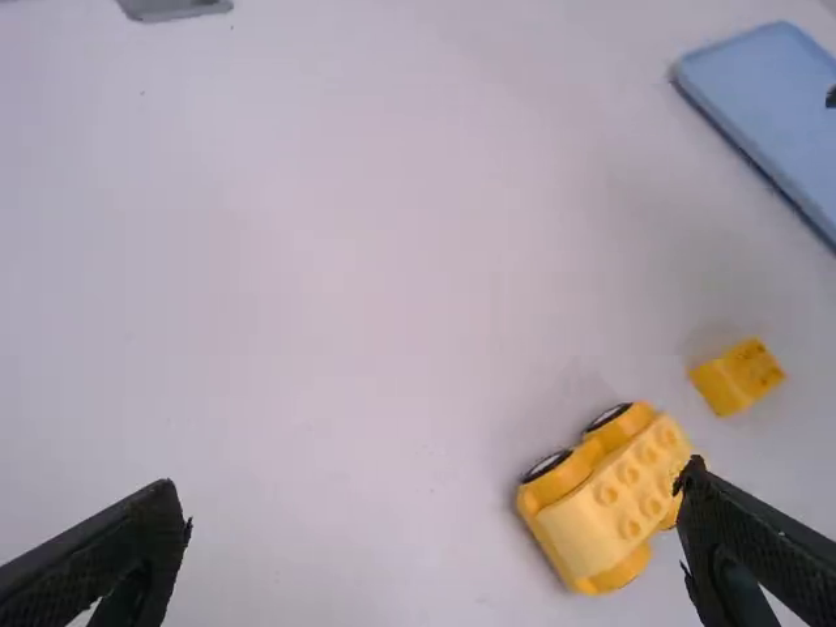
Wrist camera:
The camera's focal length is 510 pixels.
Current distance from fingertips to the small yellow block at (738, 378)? 0.273 m
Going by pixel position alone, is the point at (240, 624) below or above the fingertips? below
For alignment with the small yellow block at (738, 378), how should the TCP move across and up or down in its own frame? right by 0.182 m / down by 0.090 m
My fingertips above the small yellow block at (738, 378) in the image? no
